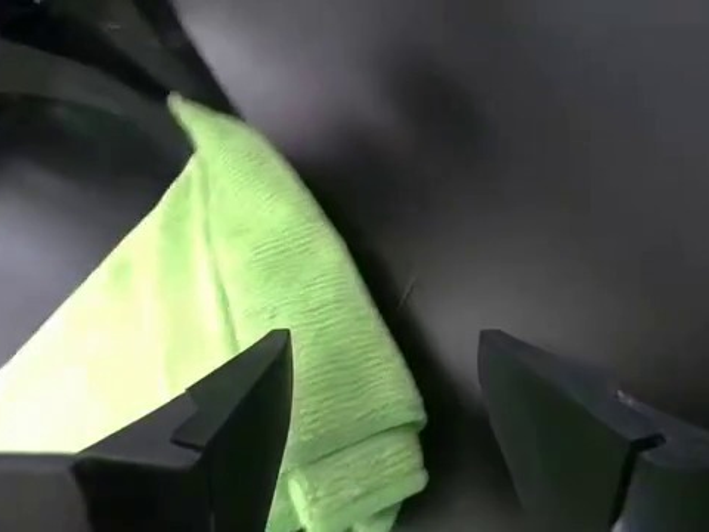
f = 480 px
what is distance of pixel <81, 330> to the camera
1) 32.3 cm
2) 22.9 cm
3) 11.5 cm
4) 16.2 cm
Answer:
2
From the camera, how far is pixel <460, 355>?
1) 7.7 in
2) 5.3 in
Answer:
2
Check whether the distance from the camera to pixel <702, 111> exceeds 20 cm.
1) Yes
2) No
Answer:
2
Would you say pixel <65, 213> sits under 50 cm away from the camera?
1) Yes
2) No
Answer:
1
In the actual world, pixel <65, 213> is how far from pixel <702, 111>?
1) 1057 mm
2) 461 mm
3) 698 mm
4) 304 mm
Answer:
4
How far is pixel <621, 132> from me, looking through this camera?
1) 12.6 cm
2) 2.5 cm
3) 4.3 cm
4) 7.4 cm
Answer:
1
